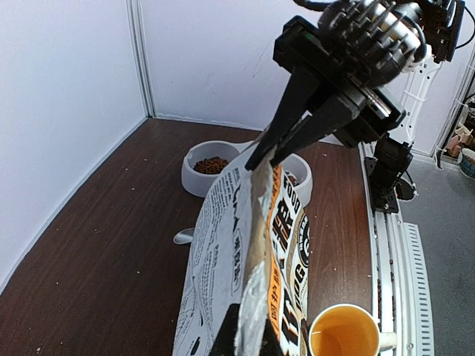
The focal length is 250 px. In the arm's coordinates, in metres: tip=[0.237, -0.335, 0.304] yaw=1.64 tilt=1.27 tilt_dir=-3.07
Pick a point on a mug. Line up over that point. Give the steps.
Mug: pixel (345, 330)
Going straight down, the gripper lands at: (246, 315)
Gap right in the picture ≈ 0.137 m
Gap up in the picture ≈ 0.049 m (measured in the arm's xy plane; from this camera angle, the point appears below the landing spot)
Picture right, in the arm's axes = (cos(yaw), sin(yaw)) = (cos(1.64), sin(1.64)) = (-0.069, 0.998)
Picture up, in the arm's axes = (-sin(yaw), cos(yaw)) = (-0.998, -0.069)
Move = gap right * picture right + gap up * picture up = 0.137 * (-0.069, 0.998) + 0.049 * (-0.998, -0.069) = (-0.058, 0.133) m
New position = tip + move = (0.237, -0.335) + (-0.058, 0.133) = (0.179, -0.202) m
Length of the move = sqrt((-0.058)^2 + 0.133^2) = 0.145 m
Lined up to begin with (within 0.02 m)? 0.145 >= 0.02, so no
